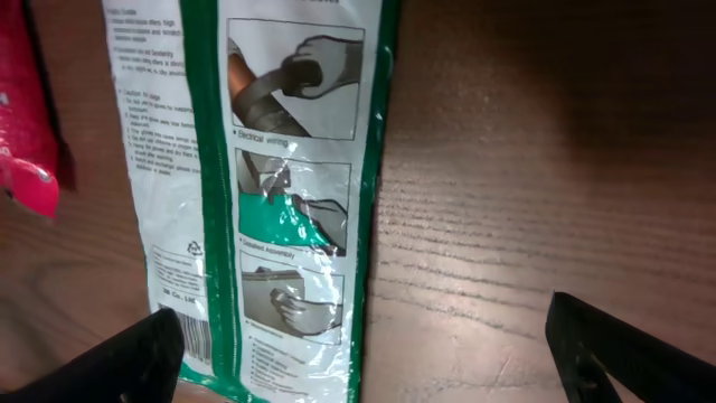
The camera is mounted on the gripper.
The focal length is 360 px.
* **the red snack bag at (28,144) left-right relation to gripper:** Left
* **wrist image vertical delta from the gripper axis to the red snack bag at (28,144):** 1.7 centimetres up
* **the red snack bag at (28,144) approach depth from the gripper tips:** 11.7 centimetres
